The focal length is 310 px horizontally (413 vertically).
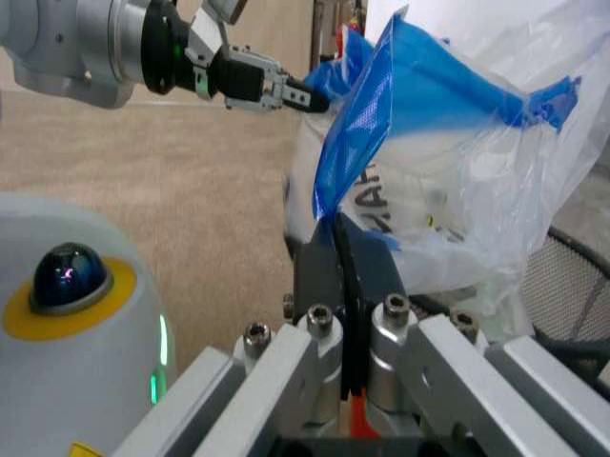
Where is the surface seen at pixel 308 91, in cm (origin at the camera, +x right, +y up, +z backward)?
(0.9, 10.6, -31.5)

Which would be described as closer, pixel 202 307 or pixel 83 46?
pixel 83 46

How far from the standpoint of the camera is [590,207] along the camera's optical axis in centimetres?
44.5

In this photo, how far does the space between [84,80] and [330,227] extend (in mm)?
311

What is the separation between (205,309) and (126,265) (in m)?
0.375

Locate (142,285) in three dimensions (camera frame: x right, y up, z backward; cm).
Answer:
(-13.0, -3.3, -25.5)

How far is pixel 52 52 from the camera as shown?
0.285m

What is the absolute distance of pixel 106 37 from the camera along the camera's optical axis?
286 mm

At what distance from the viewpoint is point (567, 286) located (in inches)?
12.03

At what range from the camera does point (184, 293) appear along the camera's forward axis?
0.660 m

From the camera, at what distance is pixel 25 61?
283 mm

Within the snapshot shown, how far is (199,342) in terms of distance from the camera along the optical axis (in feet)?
1.843

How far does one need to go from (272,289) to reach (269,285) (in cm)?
1.5

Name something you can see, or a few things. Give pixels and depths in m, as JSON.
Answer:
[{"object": "trash bin", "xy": [572, 287], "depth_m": 0.302}]

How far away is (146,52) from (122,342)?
199 mm

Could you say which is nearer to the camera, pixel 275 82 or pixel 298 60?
pixel 275 82

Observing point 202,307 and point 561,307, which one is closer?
point 561,307

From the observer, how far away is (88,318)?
8.48 inches
